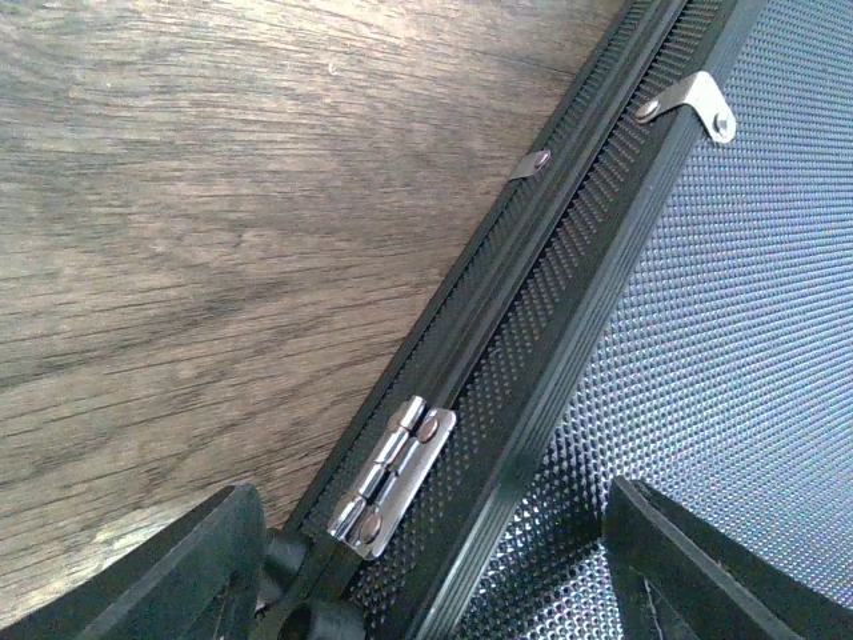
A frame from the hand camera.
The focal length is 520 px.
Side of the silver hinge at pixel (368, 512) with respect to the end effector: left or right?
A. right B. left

B.

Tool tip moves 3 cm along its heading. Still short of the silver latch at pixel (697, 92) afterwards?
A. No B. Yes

B.

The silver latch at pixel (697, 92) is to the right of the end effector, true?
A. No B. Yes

B.

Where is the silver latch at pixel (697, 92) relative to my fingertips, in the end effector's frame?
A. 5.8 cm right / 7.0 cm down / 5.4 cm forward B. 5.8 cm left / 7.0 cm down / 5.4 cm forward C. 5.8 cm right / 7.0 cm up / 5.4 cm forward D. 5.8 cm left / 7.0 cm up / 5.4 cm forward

C.

